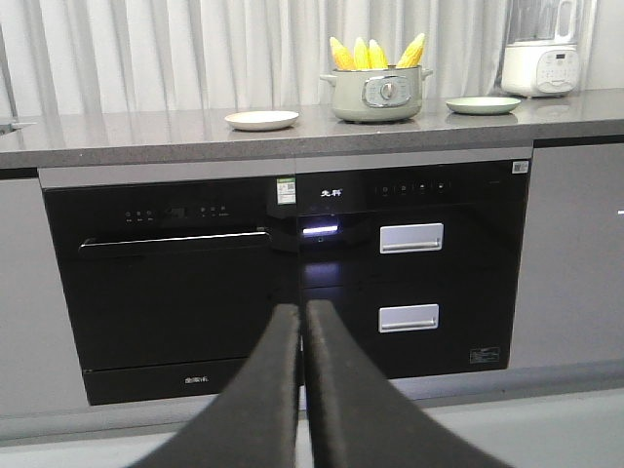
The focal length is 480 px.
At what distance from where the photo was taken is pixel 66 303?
120.7cm

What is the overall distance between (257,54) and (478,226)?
931mm

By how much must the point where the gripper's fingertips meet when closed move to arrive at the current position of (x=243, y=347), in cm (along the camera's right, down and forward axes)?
(-15.5, 33.1, 118.7)

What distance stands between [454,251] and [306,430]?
65.5cm

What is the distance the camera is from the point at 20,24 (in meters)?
1.59

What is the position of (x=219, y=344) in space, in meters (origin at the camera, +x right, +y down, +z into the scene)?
(-0.216, 0.350, 1.296)

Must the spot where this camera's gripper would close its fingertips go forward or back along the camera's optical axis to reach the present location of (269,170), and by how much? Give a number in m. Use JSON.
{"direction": "forward", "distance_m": 1.034}

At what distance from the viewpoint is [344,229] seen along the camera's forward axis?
48.16 inches

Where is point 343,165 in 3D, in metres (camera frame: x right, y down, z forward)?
(0.103, -0.117, 1.165)

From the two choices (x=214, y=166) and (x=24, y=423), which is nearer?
(x=214, y=166)

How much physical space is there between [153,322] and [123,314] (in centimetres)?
7.7

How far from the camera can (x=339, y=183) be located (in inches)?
46.49

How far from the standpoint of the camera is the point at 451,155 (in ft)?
3.87

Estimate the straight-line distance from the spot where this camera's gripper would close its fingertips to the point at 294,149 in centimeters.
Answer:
103.1

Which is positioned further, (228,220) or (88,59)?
(88,59)

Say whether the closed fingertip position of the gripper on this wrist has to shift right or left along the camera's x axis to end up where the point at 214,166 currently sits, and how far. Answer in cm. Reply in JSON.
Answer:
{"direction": "left", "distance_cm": 20.2}

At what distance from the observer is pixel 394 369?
1.39m

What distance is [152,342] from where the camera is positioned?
1.27 metres

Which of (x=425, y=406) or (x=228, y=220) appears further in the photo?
(x=425, y=406)

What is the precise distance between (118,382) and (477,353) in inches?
39.15

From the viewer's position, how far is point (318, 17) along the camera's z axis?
5.348ft

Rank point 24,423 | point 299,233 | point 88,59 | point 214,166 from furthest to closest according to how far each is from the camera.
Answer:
point 88,59 > point 24,423 > point 299,233 > point 214,166

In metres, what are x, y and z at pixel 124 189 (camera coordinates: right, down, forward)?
(-0.412, -0.056, 1.134)

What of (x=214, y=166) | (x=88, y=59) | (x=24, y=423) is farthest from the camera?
(x=88, y=59)

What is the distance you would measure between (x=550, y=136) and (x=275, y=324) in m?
1.25

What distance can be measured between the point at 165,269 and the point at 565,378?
120.8 centimetres

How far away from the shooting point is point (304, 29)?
5.444ft
